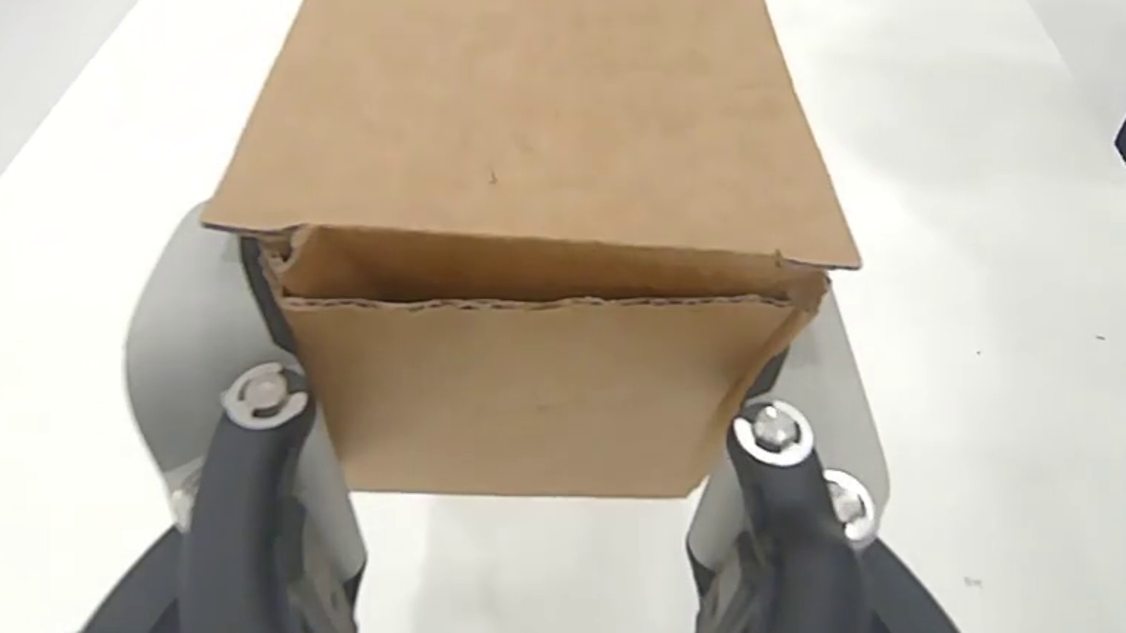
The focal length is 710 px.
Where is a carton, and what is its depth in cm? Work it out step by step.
Location: (529, 161)
Edge pixels: (208, 202), (848, 226)
Size in the image = sqrt((848 - 208)^2 + (226 - 202)^2) = 640 px
Actual size ≈ 8.1 cm
Distance = focal length * actual size / size in the image = 710 * 8.1 / 640 = 9.0 cm
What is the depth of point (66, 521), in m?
0.261
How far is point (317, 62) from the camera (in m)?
0.105
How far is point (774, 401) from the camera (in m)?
0.090
